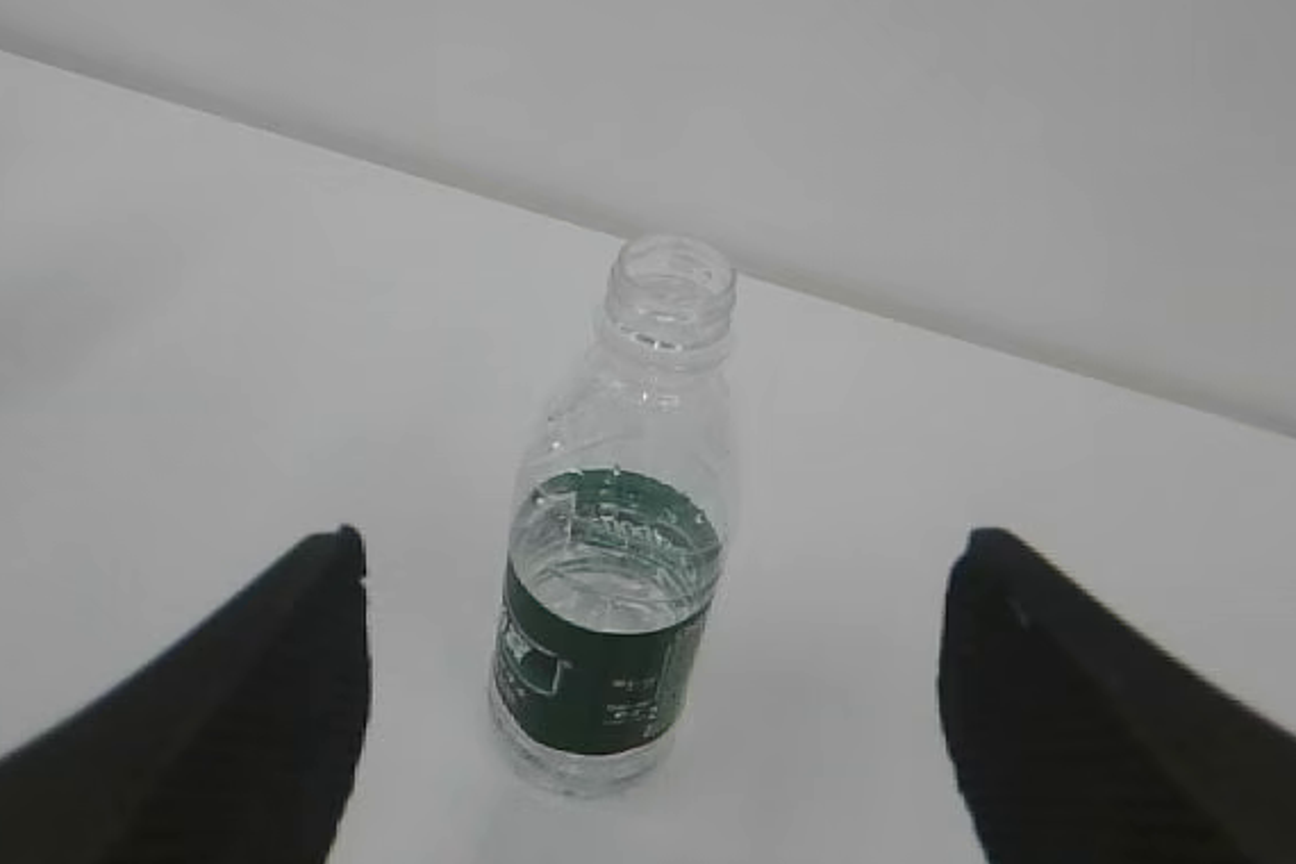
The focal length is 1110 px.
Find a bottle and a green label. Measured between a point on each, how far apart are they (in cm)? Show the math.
Bottle: pixel (624, 480), depth: about 27.3 cm
Green label: pixel (594, 694), depth: about 29.8 cm
Gap across the image: about 6.1 cm
Depth gap = 29.8 - 27.3 = 2.5 cm
Distance = sqrt(gap across the image^2 + depth gap^2) = sqrt(6.1^2 + 2.5^2) = 6.6 cm
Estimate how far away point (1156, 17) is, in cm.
47.1
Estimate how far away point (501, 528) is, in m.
0.41
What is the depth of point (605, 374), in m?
0.27
